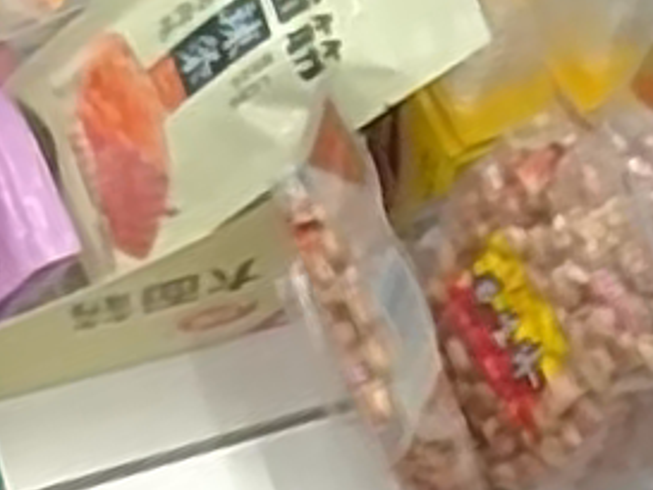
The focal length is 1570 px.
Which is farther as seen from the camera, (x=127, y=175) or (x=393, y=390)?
(x=127, y=175)

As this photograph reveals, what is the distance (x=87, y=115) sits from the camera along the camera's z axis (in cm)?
55.9

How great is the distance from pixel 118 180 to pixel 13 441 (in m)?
0.101

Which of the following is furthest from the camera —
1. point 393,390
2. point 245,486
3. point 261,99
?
point 245,486

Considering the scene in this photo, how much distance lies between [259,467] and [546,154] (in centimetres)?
17.7

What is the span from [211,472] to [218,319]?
0.055 m

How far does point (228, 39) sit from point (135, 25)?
50 millimetres

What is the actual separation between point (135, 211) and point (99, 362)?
0.065 meters

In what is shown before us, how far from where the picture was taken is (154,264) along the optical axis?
530 mm

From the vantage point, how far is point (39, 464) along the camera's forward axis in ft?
1.831

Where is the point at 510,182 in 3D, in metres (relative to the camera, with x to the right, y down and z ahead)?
(0.055, -0.019, 0.468)

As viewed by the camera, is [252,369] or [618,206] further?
[252,369]

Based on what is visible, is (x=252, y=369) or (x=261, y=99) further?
(x=252, y=369)

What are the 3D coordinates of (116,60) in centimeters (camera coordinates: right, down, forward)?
(-7.3, -6.4, 54.7)

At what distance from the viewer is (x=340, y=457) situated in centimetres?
57.5

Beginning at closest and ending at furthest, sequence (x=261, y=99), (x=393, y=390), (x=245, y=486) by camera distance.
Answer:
1. (x=393, y=390)
2. (x=261, y=99)
3. (x=245, y=486)

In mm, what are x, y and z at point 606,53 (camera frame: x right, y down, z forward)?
(92, -63, 514)

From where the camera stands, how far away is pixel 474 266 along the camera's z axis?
480mm

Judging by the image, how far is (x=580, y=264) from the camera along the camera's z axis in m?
0.445

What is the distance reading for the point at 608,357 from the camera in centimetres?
43.6

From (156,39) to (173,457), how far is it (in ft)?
0.490

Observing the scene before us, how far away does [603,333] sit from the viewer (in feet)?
1.435

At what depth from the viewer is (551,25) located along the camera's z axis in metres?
0.504
